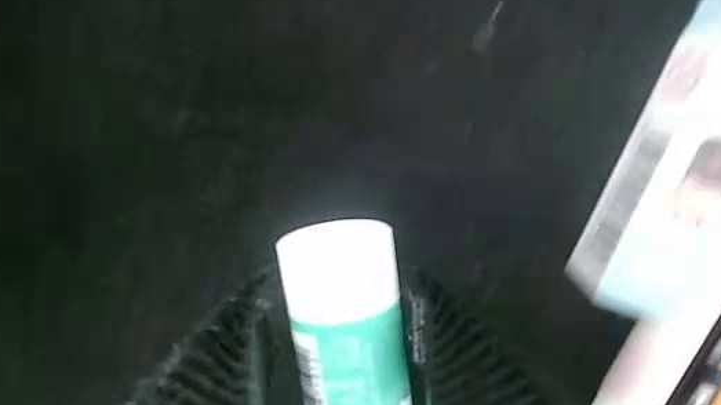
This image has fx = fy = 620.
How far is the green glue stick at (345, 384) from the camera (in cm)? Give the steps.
True span ≈ 2.1 cm
Edge pixels: (303, 390), (408, 376)
Span in the image = √((408 - 303)² + (390 - 376)²) = 106 px
Depth = focal length · true span / span in the image = 620 · 2.1 / 106 = 12.3 cm
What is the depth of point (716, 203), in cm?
11.3
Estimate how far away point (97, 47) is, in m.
0.114
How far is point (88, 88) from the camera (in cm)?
11.6
